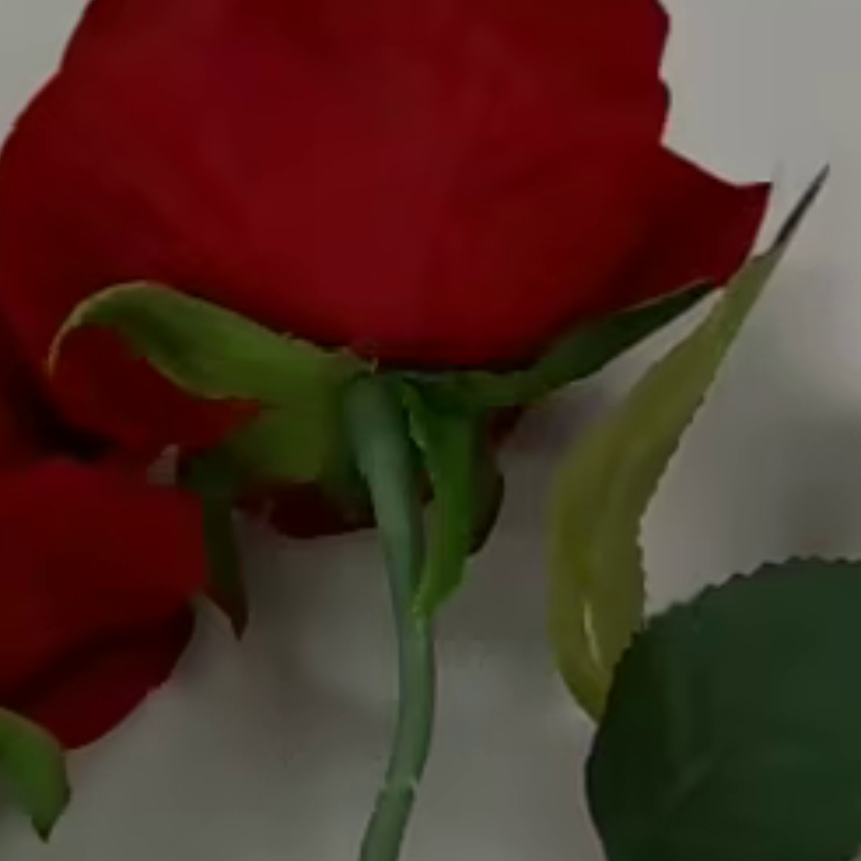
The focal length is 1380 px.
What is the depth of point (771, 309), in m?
0.21
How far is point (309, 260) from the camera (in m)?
0.15
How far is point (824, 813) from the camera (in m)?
0.13
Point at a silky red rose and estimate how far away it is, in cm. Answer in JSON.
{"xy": [372, 96], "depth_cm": 14.7}
